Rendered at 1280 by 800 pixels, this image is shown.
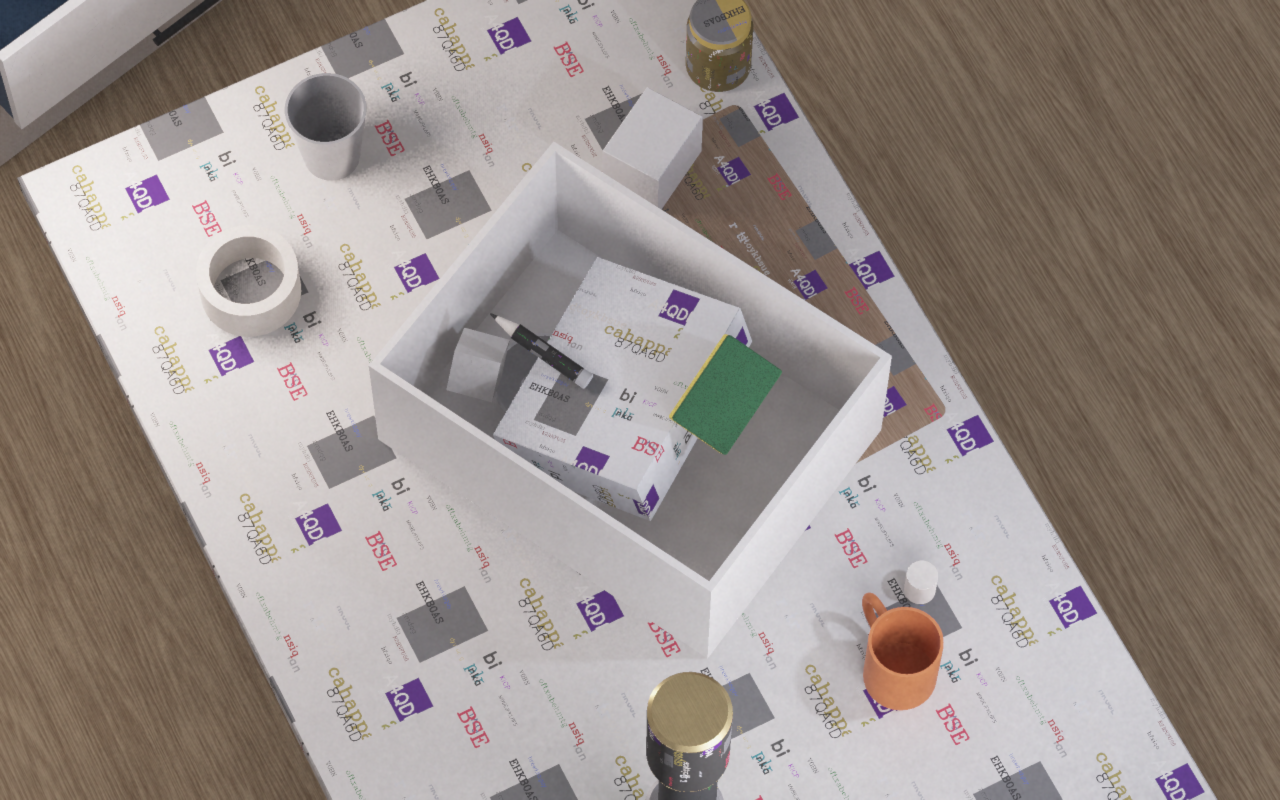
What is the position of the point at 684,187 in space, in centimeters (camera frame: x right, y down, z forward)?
(4.6, -21.8, 406.4)

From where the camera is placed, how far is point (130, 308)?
4.00m

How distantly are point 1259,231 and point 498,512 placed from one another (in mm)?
1318

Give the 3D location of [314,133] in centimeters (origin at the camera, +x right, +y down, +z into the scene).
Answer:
(-33.4, -27.4, 407.6)

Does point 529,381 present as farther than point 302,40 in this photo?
No

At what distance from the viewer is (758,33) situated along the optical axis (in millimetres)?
4924

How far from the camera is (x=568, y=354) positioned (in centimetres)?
386.2

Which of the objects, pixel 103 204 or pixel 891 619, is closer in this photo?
pixel 891 619

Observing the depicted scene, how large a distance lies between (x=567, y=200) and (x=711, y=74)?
226mm

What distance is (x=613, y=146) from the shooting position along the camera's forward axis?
3999 mm

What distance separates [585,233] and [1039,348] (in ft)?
3.01

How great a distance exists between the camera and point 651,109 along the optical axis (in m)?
4.02

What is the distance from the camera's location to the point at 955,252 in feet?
15.74

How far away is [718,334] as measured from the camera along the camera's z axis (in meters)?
3.84

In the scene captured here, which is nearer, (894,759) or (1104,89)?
(894,759)

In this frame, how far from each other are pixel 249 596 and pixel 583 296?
43.9 cm

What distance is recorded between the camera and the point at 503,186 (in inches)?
159.99
